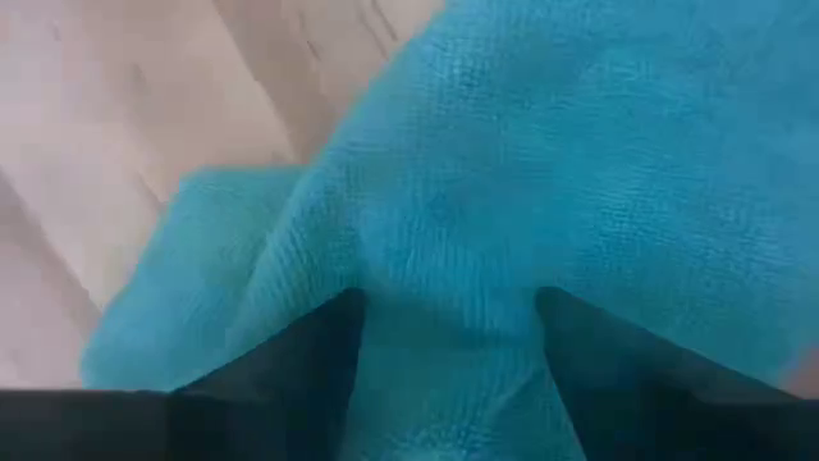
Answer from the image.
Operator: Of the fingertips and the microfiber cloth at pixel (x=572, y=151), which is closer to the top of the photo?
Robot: The microfiber cloth at pixel (x=572, y=151) is nearer the top of the photo than the fingertips.
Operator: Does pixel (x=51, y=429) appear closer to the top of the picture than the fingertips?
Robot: No.
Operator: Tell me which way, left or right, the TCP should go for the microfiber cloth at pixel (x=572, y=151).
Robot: right
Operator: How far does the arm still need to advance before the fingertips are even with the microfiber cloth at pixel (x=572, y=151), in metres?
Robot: 0.006 m more.
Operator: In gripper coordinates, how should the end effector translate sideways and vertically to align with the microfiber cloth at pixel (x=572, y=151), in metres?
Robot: Shift 0.028 m to the right and 0.039 m up.
